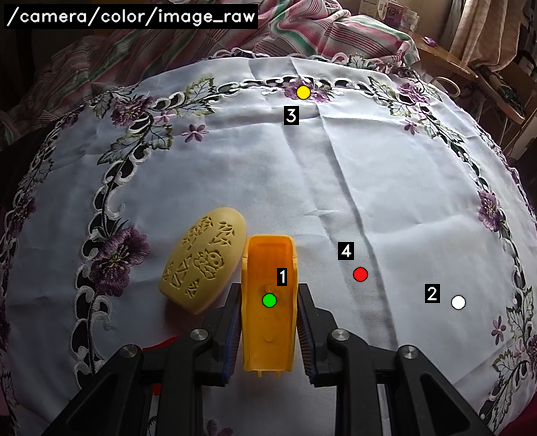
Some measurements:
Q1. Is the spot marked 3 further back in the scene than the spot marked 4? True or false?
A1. true

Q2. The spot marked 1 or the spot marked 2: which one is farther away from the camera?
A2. the spot marked 2

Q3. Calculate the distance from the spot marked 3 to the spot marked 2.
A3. 28.7 cm

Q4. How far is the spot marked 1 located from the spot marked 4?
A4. 7.8 cm

